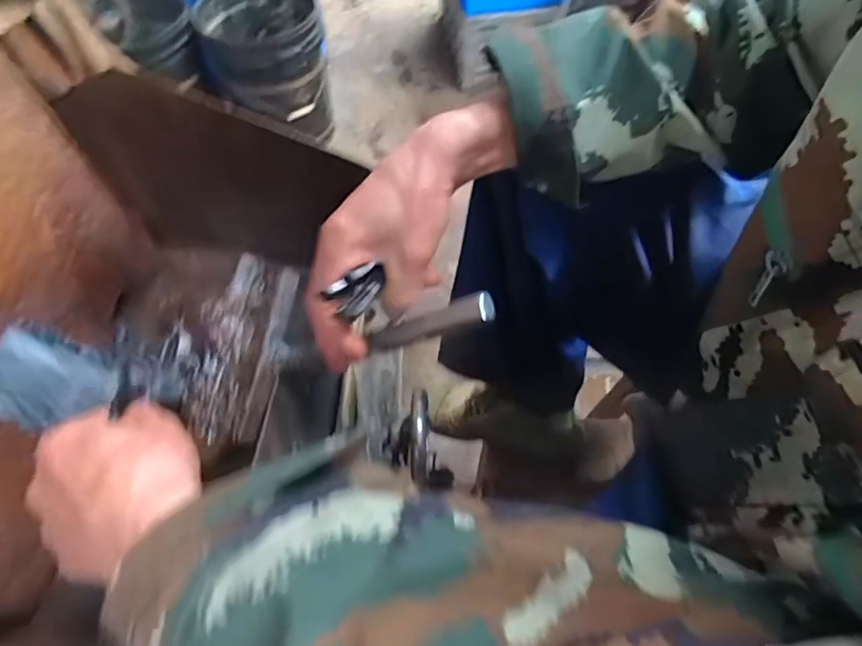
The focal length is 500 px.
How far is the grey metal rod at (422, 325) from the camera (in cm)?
33.4
